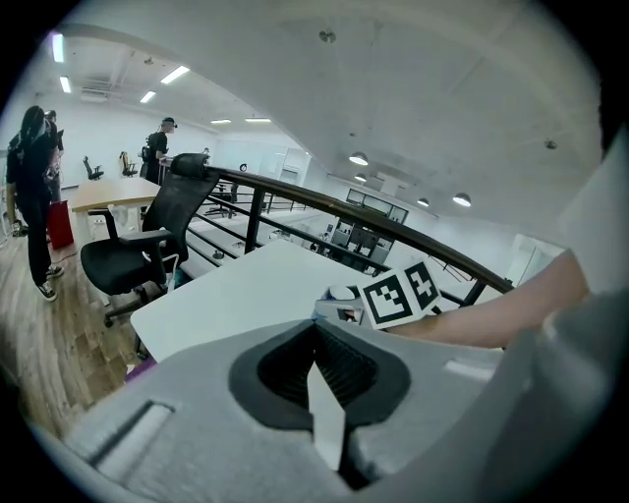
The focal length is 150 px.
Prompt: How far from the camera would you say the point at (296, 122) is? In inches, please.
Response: ~106.6 in

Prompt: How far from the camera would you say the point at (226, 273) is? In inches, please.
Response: ~14.1 in

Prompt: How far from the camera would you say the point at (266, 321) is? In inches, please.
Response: ~11.0 in

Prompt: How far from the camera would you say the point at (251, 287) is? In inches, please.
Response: ~13.8 in

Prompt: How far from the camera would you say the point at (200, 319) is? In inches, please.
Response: ~8.8 in

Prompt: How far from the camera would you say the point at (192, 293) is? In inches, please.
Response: ~10.3 in

